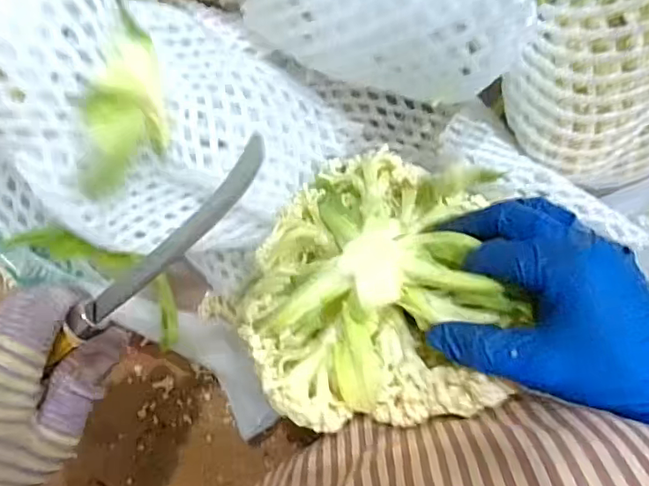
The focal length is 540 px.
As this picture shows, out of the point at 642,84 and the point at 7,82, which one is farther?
the point at 642,84

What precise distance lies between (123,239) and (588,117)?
0.291 m

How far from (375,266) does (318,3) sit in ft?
0.470

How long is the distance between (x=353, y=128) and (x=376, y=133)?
0.021 metres

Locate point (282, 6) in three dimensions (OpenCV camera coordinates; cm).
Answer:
(-2.3, -13.2, 29.8)

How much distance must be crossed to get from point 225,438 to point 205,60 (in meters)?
0.284

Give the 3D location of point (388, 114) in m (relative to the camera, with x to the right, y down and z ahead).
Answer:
(0.045, -0.092, 0.385)

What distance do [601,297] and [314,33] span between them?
0.659 ft

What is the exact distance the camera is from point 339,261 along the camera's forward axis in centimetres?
29.2

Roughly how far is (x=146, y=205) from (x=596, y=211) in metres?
0.284

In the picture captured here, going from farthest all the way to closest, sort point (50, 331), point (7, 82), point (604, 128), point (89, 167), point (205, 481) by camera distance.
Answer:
point (205, 481) → point (604, 128) → point (89, 167) → point (7, 82) → point (50, 331)

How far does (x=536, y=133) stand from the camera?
337mm

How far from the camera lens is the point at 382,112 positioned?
384mm

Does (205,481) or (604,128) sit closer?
(604,128)

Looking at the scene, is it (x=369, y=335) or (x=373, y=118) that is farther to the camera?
(x=373, y=118)

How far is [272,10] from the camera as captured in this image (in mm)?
303

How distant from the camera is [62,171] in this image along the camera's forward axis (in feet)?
0.943

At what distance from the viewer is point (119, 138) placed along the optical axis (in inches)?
11.79

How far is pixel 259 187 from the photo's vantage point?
0.345 m

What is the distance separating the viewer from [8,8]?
0.255 m

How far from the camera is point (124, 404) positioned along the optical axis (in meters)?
0.425

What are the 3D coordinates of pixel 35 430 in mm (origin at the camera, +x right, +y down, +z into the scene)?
(-126, 82, 228)

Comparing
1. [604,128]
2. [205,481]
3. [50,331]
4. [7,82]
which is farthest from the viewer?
[205,481]
